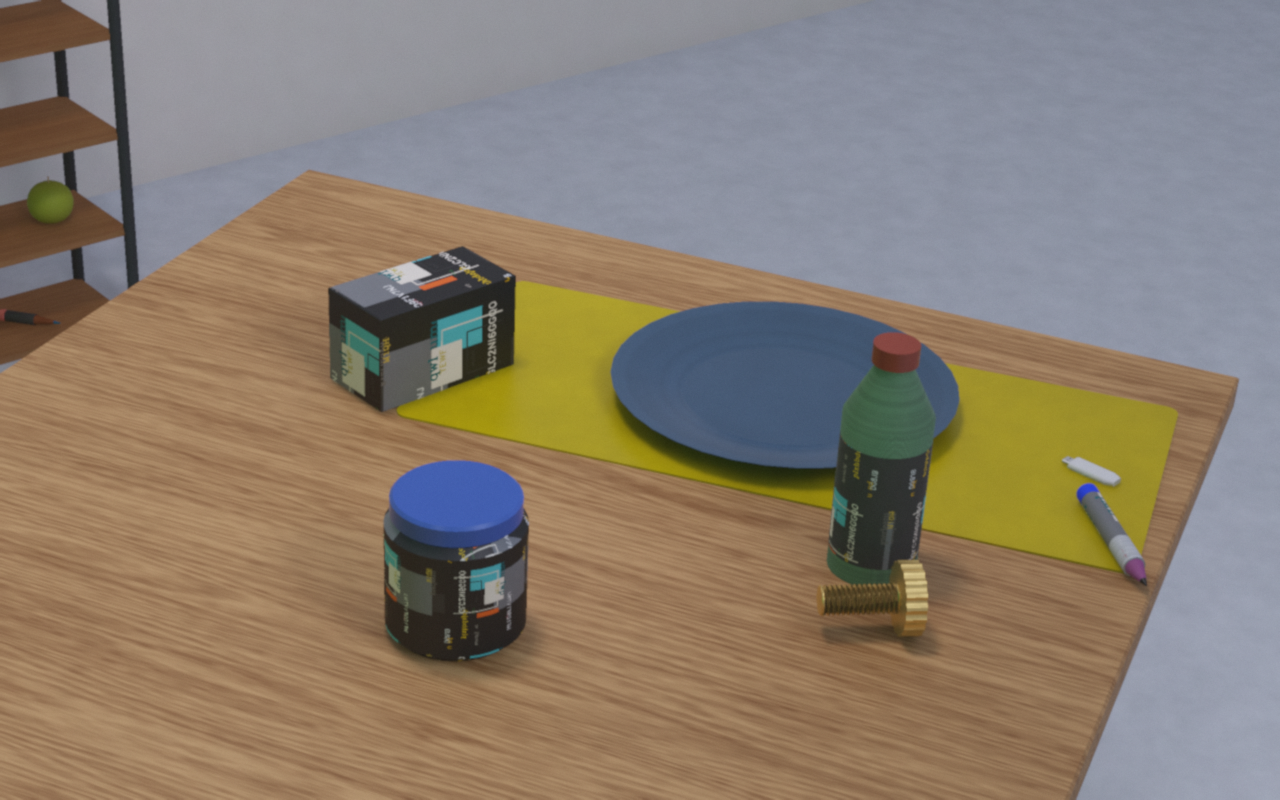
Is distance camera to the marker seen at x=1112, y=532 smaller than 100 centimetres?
No
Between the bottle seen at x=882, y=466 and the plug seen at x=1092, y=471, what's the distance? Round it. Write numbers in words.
Twenty-four centimetres
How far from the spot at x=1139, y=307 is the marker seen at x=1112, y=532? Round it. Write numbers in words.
Two hundred thirty-eight centimetres
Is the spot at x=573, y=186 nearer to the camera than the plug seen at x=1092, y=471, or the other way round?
The plug seen at x=1092, y=471
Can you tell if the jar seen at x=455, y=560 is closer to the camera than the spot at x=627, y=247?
Yes
